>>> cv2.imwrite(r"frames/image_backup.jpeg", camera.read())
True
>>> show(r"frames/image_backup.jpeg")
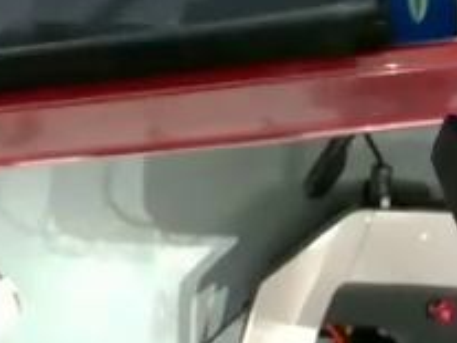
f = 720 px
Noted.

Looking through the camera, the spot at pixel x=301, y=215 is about 115 cm away.
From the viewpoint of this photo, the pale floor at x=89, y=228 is 112 cm away.
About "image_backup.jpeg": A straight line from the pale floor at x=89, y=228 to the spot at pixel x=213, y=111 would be 97 cm long.
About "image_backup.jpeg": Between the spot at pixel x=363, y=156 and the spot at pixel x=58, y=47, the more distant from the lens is the spot at pixel x=363, y=156.
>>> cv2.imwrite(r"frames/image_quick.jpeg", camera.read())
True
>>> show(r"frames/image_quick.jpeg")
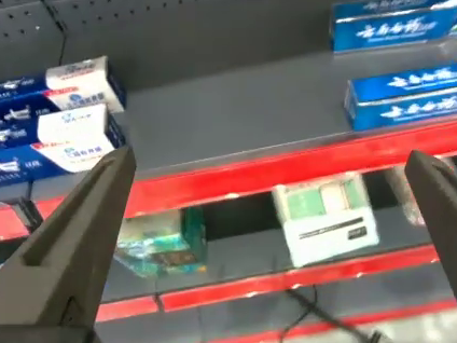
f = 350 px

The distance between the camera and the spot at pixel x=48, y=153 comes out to 36 cm.
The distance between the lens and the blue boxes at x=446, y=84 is 32 cm.
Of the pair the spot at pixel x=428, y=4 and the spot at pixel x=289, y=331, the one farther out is the spot at pixel x=289, y=331.
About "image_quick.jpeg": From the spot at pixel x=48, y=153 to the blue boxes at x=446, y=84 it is 39 cm.
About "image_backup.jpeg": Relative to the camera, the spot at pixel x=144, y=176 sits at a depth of 110 cm.
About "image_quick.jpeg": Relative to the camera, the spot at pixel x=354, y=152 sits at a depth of 36 cm.
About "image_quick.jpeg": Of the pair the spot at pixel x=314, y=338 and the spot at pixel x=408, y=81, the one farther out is the spot at pixel x=314, y=338.
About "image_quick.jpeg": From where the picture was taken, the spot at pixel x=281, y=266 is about 69 cm away.
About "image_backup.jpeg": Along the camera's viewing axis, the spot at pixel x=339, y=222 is 91 cm out.
